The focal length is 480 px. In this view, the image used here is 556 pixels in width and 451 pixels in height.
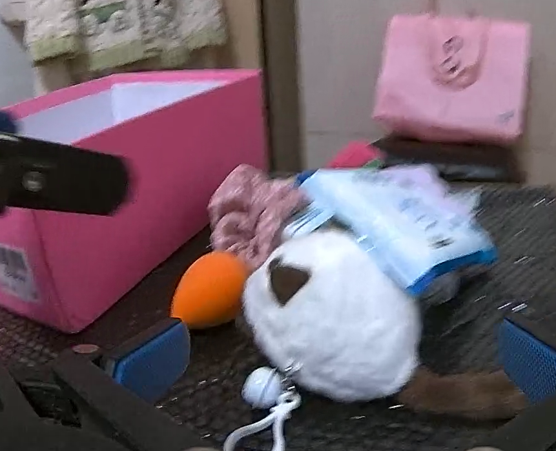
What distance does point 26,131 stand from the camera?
0.430 metres

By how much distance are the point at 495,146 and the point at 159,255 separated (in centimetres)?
84.4

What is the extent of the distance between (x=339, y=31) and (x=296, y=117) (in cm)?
30.0

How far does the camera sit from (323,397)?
0.696ft

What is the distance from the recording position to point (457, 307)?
0.887 feet

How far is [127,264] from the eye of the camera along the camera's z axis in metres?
0.311

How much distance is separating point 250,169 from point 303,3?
92.6 cm

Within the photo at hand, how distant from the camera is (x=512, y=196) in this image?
15.69 inches

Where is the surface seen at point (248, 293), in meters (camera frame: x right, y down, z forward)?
(-0.014, 0.032, 0.225)

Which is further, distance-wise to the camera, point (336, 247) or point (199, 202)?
point (199, 202)

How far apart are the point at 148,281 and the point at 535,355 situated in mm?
275

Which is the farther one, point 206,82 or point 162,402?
point 206,82

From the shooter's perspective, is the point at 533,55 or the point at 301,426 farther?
the point at 533,55

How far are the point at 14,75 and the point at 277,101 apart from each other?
38.16 inches

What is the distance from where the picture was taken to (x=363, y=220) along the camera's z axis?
0.721 feet

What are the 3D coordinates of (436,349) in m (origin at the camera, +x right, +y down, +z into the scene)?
(0.082, 0.066, 0.238)

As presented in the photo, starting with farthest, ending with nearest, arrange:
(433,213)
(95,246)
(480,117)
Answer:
(480,117) > (95,246) > (433,213)

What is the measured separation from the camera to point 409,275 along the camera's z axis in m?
0.208

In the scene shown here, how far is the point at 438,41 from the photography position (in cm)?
94.2

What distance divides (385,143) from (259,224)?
80.0 cm

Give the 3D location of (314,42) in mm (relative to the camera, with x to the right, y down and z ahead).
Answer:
(85, -460, 1148)

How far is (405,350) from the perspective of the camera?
0.196 meters

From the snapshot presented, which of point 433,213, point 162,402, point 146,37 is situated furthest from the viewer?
point 146,37
